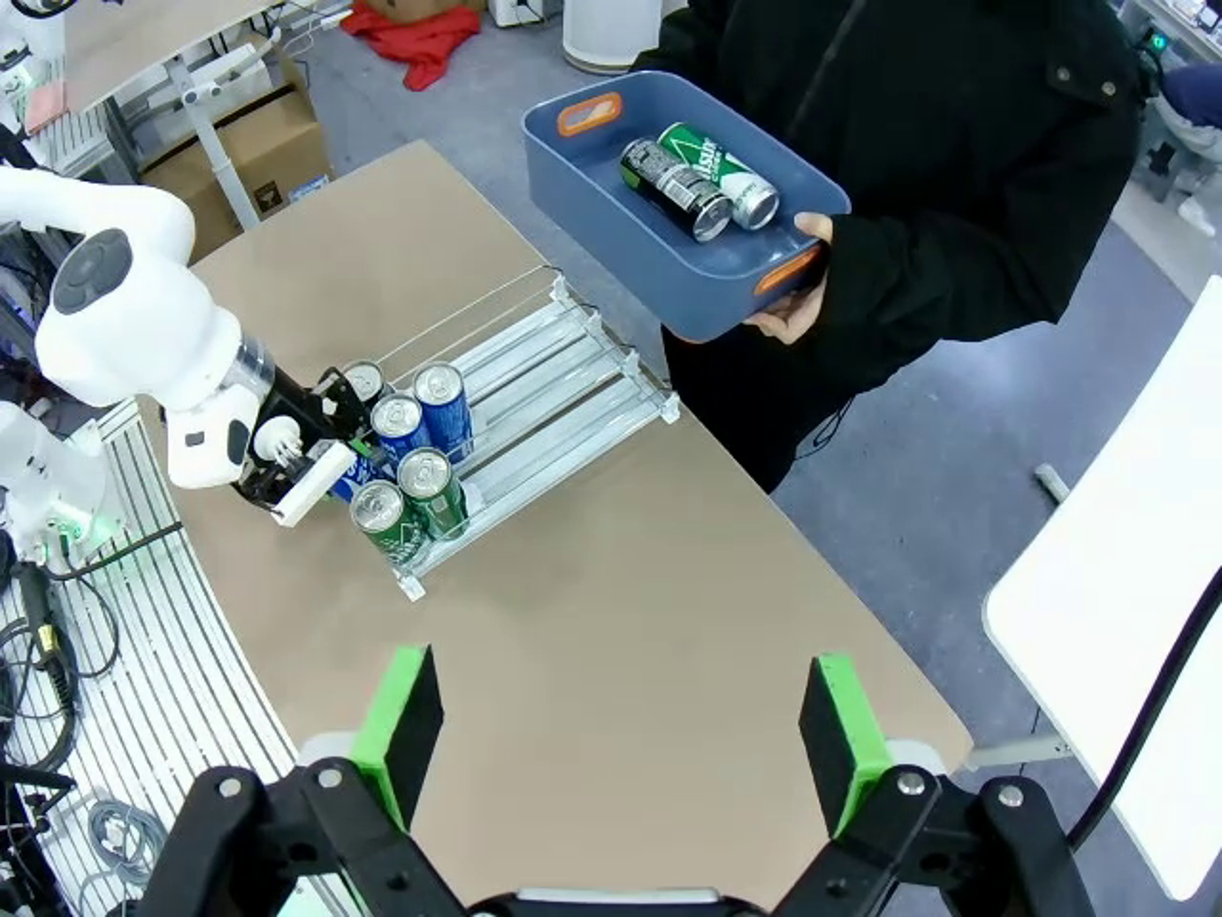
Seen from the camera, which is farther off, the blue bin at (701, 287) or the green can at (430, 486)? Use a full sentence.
Checking the blue bin at (701, 287) against the green can at (430, 486), the farther from the camera turns out to be the green can.
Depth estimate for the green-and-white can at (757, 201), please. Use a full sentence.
From the viewpoint of this photo, the green-and-white can at (757, 201) is 58.4 cm away.
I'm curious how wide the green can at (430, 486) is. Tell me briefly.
The green can at (430, 486) is roughly 5.0 cm across.
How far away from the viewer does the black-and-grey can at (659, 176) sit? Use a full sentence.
The black-and-grey can at (659, 176) lies at roughly 61.1 cm from the camera.
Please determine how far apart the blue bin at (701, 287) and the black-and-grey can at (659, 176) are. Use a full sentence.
The estimated distance from the black-and-grey can at (659, 176) to the blue bin at (701, 287) is 16.7 cm.
